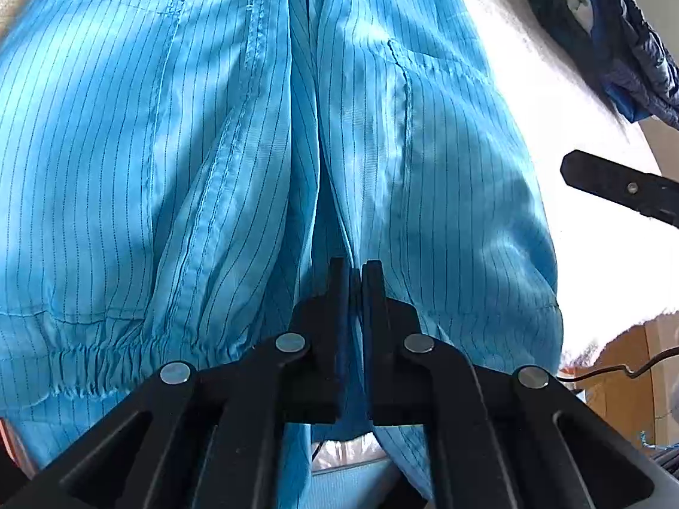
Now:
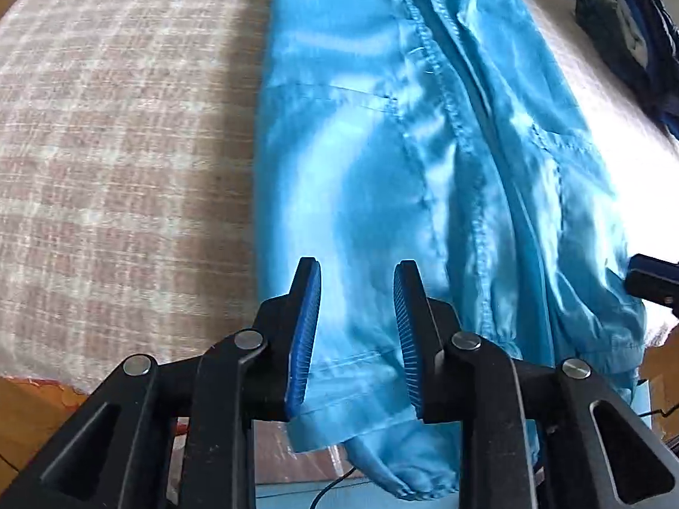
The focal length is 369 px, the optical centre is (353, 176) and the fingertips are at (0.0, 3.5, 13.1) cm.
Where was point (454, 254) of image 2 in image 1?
[177, 191]
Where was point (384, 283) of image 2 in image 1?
[63, 220]
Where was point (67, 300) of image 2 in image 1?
out of view
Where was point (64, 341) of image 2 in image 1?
out of view
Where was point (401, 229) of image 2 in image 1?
[107, 148]
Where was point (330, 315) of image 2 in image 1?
out of view
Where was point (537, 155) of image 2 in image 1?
[368, 66]
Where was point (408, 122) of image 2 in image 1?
[188, 25]
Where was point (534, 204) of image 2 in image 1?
[342, 131]
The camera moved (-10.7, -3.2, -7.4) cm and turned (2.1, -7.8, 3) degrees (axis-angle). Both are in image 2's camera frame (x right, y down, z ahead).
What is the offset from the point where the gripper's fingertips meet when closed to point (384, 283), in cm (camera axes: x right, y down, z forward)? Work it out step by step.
Same point in image 1: (63, 220)
Lens distortion: too large to triangulate
Estimated depth ≈ 18.8 cm
Right of the camera = (x - centre x) * depth / focal length = (384 - 353) * 18.8 / 369 = 1.6 cm
Down from the camera = (y - centre y) * depth / focal length = (283 - 176) * 18.8 / 369 = 5.5 cm
From the fingertips = (right, down, depth) - fingertips = (1.6, 5.5, 18.8) - (0.0, 3.5, 13.1) = (1.6, 2.0, 5.7) cm
Between the fingers? no
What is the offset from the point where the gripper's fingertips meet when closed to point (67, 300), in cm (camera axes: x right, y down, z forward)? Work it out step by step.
Same point in image 1: out of view, so can't triangulate
Estimated depth ≈ 14.8 cm
Right of the camera ≈ -15.8 cm
Down from the camera ≈ 6.9 cm
From the fingertips = (right, down, depth) - fingertips = (-15.8, 6.9, 14.8) - (0.0, 3.5, 13.1) = (-15.8, 3.4, 1.7) cm
Between the fingers? no
